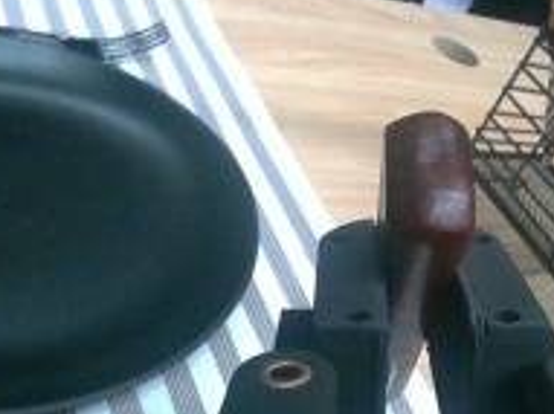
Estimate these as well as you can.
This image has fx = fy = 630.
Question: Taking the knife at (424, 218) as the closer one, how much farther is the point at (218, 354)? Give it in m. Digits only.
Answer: 0.184

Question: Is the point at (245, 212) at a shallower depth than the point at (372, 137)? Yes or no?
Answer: yes

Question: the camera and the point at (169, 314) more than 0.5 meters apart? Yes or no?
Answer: no

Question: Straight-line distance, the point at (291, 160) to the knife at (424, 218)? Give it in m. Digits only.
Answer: 0.304

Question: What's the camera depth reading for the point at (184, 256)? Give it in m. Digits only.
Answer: 0.280

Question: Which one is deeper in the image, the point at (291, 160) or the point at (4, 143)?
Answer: point at (291, 160)

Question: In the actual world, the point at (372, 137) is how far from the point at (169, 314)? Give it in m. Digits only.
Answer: 0.231

